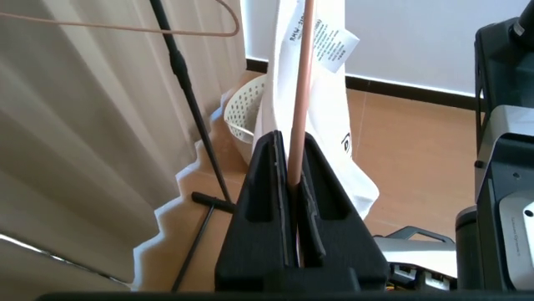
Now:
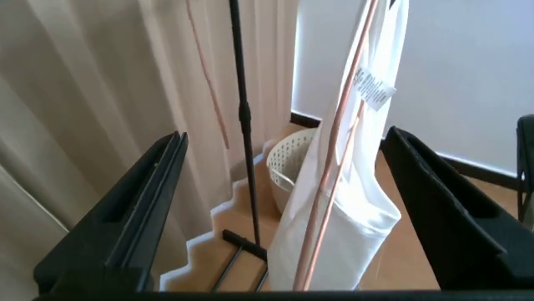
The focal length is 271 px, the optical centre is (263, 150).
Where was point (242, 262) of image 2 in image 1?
[215, 220]
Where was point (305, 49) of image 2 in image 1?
out of view
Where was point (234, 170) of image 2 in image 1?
[192, 129]
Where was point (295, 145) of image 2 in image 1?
[254, 93]
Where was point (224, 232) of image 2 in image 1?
[193, 194]
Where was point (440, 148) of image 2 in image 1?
[400, 77]
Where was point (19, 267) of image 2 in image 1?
out of view
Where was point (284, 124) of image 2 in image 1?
[240, 72]
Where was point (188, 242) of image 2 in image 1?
[156, 211]
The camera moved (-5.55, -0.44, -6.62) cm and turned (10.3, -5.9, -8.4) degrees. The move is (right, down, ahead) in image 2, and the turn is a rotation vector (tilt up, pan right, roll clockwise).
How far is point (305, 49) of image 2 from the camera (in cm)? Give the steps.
Match in image 1: out of view, so can't triangulate
Depth by eye ≈ 156.4 cm
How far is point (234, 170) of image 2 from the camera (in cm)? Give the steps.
Match in image 1: (192, 129)
Lens distortion: small
With the camera's turn undone = (192, 129) rotated by (-10.3, 5.9, 8.4) degrees = (221, 170)
Parallax in x = 221 - 234 = -13 px
Pixels from centre = 221 - 263 = -42 px
Depth = (focal length × move right - pixels from centre × move ahead) / parallax = (271 × (-5.55) - (-42) × (-6.62)) / (-13) = (-1504.05 - 278.04) / (-13) = -1782.09 / (-13) = 137.1 cm
